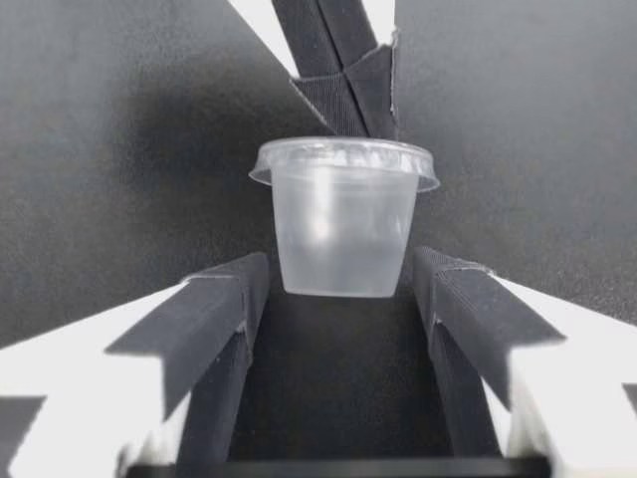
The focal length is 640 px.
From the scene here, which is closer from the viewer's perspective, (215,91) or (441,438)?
(441,438)

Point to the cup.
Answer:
(343,224)

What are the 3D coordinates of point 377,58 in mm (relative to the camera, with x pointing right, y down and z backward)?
(7, -33, -118)

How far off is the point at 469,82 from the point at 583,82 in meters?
0.033

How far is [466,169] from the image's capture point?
173 millimetres

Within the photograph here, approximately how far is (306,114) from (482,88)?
51 mm

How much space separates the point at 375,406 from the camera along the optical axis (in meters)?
0.150

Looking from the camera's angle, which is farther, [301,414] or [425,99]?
[425,99]

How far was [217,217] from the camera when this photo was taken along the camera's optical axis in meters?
0.167

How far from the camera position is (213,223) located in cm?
16.7

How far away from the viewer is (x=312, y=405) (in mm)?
150

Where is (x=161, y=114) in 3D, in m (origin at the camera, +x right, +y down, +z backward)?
(-0.050, -0.034, -0.178)

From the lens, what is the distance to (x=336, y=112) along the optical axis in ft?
0.414

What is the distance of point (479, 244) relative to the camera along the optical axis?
16.5 cm

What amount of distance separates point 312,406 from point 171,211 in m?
0.063

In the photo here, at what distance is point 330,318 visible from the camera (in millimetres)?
157

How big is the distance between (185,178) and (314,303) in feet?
0.161
